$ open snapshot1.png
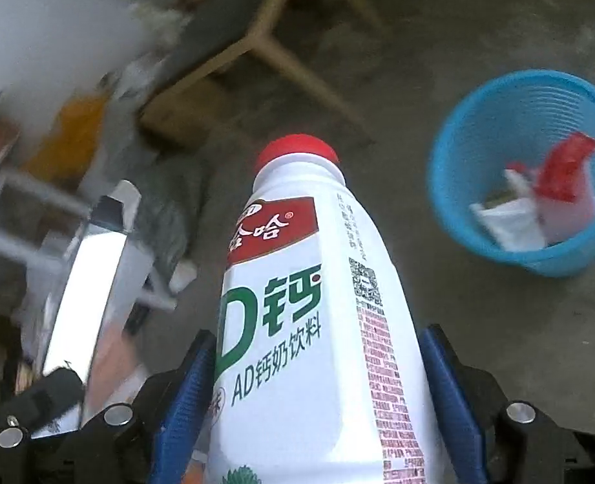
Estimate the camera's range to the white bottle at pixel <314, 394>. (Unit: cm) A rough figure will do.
8
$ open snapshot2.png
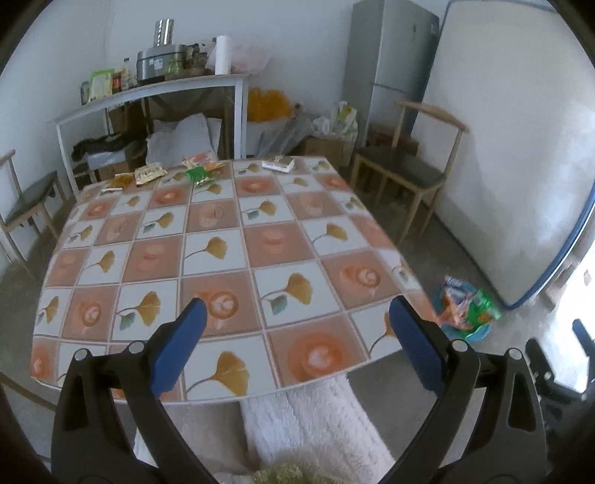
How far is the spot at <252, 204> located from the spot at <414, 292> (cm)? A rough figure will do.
33
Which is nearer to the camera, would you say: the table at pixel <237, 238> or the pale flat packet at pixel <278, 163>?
table
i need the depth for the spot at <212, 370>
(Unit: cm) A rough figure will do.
19
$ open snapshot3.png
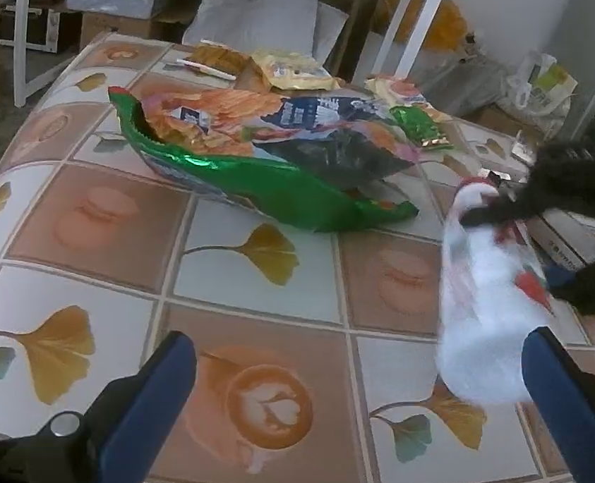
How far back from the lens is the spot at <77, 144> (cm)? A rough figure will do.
30
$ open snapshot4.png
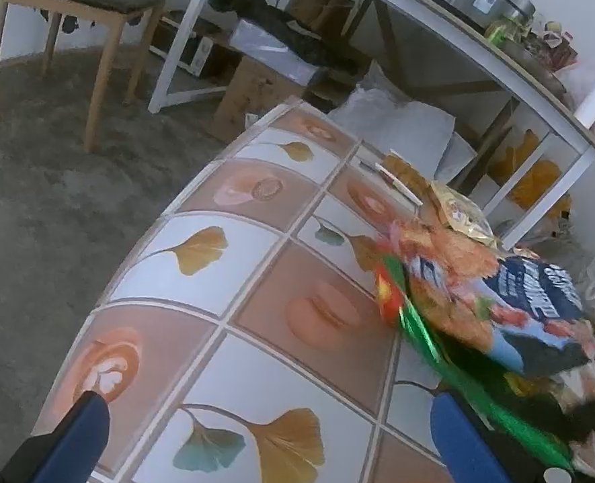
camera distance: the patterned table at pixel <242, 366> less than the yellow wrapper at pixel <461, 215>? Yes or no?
Yes.
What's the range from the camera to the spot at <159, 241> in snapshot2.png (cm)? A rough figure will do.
33
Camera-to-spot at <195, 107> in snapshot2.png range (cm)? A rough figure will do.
155
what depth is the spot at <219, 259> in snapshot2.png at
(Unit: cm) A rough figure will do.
32
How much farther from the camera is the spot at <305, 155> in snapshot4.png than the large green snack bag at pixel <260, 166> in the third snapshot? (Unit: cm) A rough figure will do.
20
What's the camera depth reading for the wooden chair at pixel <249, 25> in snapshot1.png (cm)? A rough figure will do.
61
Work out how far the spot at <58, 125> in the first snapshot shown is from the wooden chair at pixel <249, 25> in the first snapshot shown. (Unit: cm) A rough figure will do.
147
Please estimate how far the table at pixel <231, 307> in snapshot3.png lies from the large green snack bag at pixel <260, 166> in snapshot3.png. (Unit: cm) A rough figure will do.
8
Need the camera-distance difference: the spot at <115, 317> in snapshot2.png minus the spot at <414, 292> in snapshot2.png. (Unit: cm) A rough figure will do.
-10
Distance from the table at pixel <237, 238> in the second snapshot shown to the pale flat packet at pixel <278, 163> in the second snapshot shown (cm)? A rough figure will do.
28
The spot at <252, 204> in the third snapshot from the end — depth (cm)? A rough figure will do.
44
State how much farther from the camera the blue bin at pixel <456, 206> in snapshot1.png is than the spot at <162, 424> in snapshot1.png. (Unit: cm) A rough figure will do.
40
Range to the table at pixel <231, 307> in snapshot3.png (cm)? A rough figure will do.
23
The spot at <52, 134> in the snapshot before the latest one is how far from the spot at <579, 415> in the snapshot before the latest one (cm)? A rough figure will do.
37
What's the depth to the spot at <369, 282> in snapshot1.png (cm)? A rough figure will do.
10
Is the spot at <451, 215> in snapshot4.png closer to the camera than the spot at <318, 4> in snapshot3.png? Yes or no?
Yes.
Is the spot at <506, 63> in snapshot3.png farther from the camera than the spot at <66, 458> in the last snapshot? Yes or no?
Yes.
